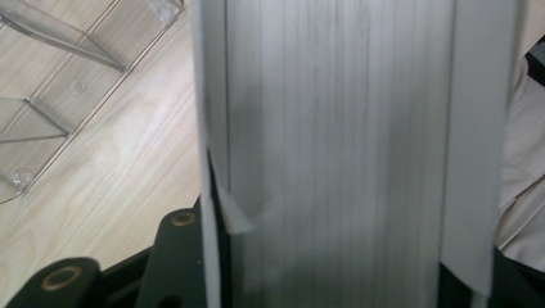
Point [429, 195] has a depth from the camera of 6.2 centimetres.
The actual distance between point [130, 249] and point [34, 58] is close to 19.7 centimetres.
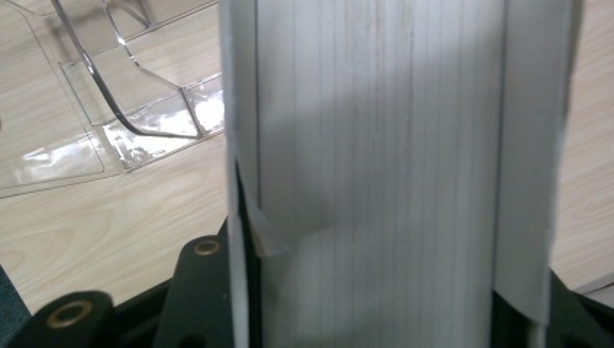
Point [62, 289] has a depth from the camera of 28.6 centimetres.
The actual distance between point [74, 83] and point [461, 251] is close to 31.9 centimetres.
